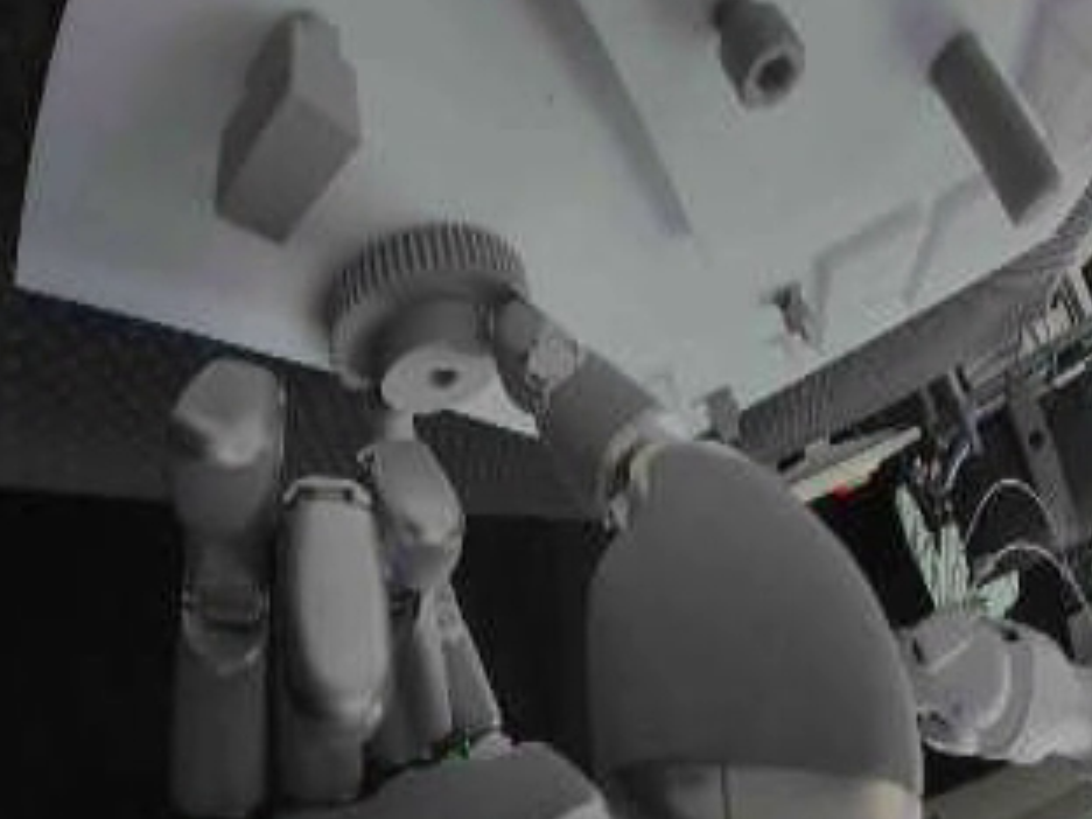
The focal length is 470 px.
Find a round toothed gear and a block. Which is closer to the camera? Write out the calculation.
Round toothed gear: at (425, 316), depth ~ 11.7 cm
Block: at (285, 124), depth ~ 5.1 cm
Comparison: 5.1 < 11.7
Answer: block
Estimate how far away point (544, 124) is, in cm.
9.3
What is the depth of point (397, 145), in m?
0.088
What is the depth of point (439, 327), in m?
0.117
